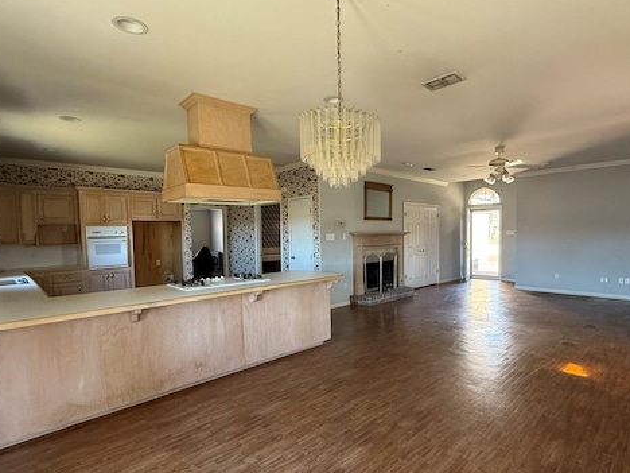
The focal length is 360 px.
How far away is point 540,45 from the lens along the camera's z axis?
2376 mm

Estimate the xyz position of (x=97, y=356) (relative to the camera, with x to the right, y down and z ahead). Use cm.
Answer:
(-169, 95, 294)

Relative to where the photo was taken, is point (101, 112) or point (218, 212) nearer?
point (101, 112)

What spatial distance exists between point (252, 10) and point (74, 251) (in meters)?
6.23

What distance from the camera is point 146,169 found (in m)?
7.31

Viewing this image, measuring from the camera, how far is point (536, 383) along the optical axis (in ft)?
10.1

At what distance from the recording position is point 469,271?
10048mm

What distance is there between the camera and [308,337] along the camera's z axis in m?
4.34

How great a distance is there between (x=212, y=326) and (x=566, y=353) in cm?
391

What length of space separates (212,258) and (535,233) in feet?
25.0

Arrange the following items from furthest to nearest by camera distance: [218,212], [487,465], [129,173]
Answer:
[218,212]
[129,173]
[487,465]

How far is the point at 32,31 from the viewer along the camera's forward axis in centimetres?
243

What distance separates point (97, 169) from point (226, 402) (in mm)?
5739

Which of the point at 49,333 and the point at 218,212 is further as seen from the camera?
the point at 218,212

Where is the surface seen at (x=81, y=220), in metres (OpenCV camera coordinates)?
(-3.83, -0.25, 6.32)

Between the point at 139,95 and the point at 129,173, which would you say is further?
the point at 129,173

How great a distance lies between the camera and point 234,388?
333cm

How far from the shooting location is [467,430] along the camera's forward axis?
2.44 meters

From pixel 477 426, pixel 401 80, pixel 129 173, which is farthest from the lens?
pixel 129 173

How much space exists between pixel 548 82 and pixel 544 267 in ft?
19.2

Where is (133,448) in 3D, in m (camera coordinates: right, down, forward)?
(-1.21, 1.44, 2.49)

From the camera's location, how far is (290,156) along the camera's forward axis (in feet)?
20.5

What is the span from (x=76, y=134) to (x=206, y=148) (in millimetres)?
2437
